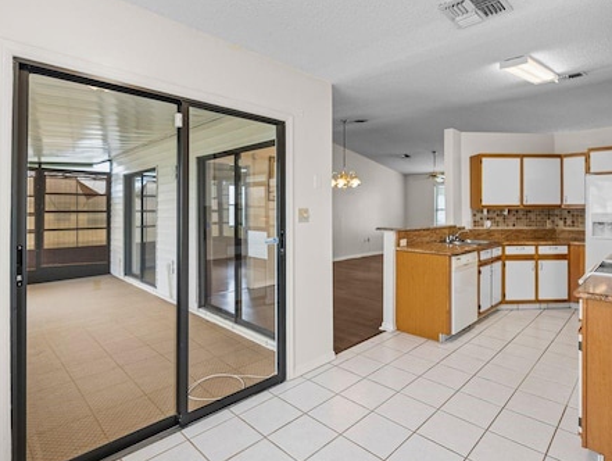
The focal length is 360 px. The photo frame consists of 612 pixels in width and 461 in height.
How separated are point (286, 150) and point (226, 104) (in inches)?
23.2

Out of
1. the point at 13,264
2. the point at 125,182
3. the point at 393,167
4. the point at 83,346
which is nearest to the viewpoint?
the point at 13,264

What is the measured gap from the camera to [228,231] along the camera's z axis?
401cm

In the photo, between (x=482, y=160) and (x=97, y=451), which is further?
(x=482, y=160)

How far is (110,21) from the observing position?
2.01m

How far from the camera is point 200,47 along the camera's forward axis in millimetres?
2366

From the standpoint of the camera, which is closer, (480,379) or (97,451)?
(97,451)

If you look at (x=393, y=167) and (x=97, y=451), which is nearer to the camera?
(x=97, y=451)

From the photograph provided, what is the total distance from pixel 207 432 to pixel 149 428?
345 mm

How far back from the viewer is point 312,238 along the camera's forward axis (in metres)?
3.11

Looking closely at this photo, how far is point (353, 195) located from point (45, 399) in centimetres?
760

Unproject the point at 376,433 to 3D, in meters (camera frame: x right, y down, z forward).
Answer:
(0.44, 1.21, 2.21)

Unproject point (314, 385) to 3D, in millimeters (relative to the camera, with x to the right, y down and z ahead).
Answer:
(83, 1176, 2861)

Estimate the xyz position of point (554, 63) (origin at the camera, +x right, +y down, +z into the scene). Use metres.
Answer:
(2.11, -1.42, 2.79)

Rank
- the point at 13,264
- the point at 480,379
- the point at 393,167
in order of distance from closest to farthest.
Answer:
the point at 13,264 → the point at 480,379 → the point at 393,167

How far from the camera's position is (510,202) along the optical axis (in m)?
4.65

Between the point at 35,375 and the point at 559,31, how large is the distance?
4.67m

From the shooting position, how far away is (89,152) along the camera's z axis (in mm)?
4839

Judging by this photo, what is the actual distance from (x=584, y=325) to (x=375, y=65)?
232cm

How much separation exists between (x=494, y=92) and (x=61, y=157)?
491 centimetres

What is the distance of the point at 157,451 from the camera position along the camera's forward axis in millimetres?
2189

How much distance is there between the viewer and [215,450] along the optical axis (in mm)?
2172

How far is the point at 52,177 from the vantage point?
352cm
